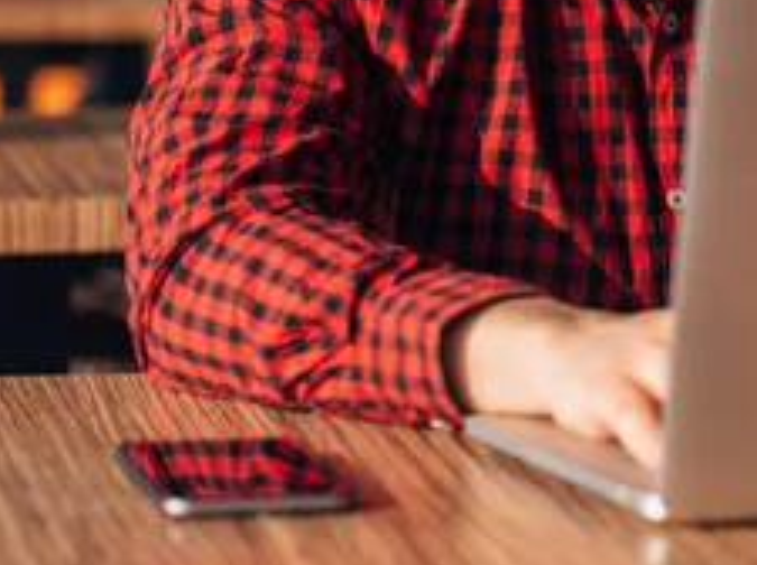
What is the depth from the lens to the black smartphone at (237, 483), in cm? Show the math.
Edge pixels: (130, 482), (345, 475)
Physical span across the view ≈ 11.1 cm
Apparent span = √((345 − 130)² + (482 − 475)²) = 215 px
Focal length ≈ 3110 px
Distance from the camera = focal length × physical span ÷ apparent span = 3110 × 11.1 ÷ 215 = 160.6 cm
